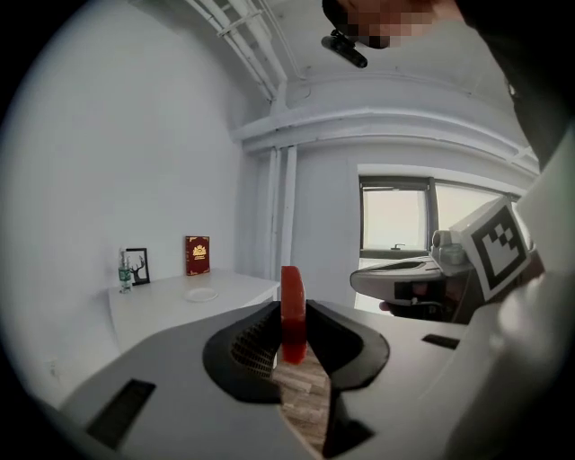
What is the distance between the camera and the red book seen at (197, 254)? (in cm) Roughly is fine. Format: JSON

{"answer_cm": 83}

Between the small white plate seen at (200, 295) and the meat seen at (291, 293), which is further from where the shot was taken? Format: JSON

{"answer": "small white plate"}

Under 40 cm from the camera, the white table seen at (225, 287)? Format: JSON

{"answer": false}

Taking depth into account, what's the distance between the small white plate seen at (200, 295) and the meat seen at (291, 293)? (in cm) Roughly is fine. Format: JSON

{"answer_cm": 65}

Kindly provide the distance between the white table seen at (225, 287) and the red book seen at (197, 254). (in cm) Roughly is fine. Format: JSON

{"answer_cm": 36}

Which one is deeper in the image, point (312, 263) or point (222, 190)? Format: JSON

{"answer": "point (312, 263)"}

